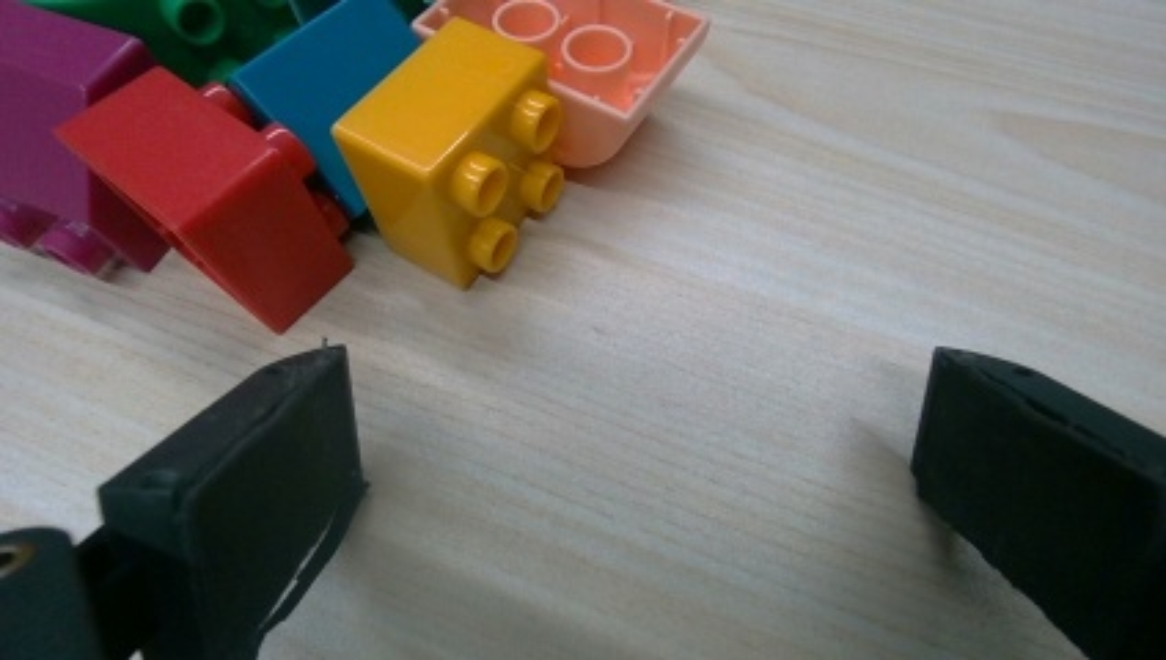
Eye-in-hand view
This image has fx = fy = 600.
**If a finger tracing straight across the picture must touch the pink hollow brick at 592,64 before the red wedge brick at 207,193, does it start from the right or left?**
Right.

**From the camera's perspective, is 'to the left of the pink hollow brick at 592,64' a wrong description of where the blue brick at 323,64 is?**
No.

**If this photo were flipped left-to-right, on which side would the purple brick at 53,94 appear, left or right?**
Right.

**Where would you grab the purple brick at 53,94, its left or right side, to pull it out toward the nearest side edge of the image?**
Left.

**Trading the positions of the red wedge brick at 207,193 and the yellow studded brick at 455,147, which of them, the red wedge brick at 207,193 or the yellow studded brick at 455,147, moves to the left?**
The yellow studded brick.

